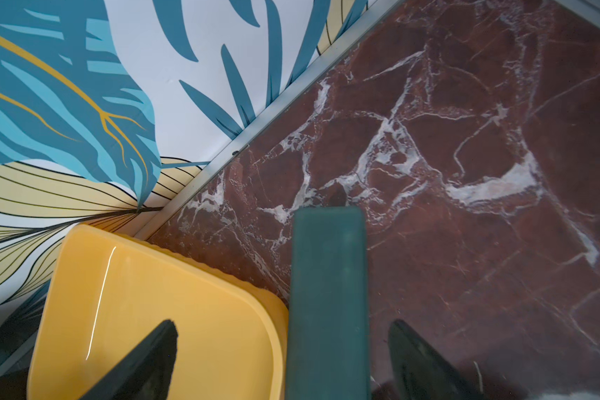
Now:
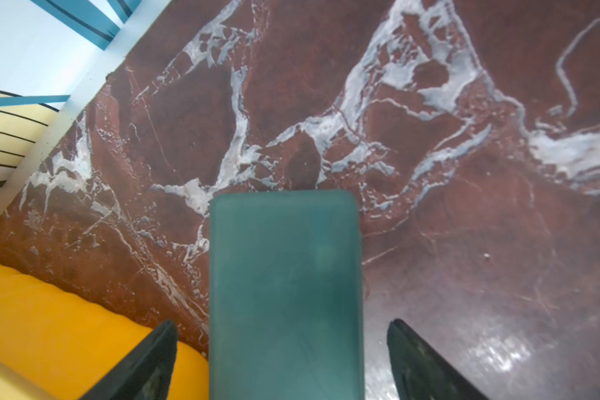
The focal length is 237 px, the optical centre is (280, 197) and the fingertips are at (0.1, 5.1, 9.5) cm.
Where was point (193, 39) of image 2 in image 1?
[285, 138]
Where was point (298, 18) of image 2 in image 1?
[336, 132]
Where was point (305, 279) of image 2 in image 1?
[338, 246]
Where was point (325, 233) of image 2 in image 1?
[350, 226]
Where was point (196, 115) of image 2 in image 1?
[283, 173]
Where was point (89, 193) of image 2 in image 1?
[220, 212]
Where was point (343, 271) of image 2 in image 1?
[357, 245]
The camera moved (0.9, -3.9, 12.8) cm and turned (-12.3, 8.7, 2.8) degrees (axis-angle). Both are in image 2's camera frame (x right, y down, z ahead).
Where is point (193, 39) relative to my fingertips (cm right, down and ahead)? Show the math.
In image 1: (285, 138)
Lens distortion: small
With the camera's turn undone = (285, 138) rotated by (12.3, -8.7, -2.8) degrees = (243, 80)
Parallax in x = 243 − 193 = 50 px
Pixels from centre = 243 − 280 = -37 px
Depth = (focal length × move right − pixels from centre × move ahead) ÷ parallax = (237 × 0.9 − (-37) × 12.8) ÷ 50 = (213.3 − (-473.6)) ÷ 50 = 686.9 ÷ 50 = 13.7 cm
Right of the camera ≈ -5.0 cm
Down from the camera ≈ -8.5 cm
Offset = (right, down, depth) − fingertips = (-5.0, -8.5, 13.7) − (0.1, 5.1, 9.5) = (-5.1, -13.6, 4.2) cm
Between the fingers? no
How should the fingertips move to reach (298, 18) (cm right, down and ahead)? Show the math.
In image 1: (336, 132)
Lens distortion: small
With the camera's turn undone = (336, 132) rotated by (12.3, -8.7, -2.8) degrees = (297, 73)
Parallax in y = 73 − 18 = 55 px
Pixels from centre = 73 − 197 = -124 px
Depth = (focal length × move down − pixels from centre × move ahead) ÷ parallax = (237 × (-3.9) − (-124) × 12.8) ÷ 55 = (-924.3 − (-1587.2)) ÷ 55 = 662.9 ÷ 55 = 12.1 cm
Right of the camera ≈ 0.9 cm
Down from the camera ≈ -8.5 cm
Offset = (right, down, depth) − fingertips = (0.9, -8.5, 12.1) − (0.1, 5.1, 9.5) = (0.8, -13.6, 2.6) cm
Between the fingers? no
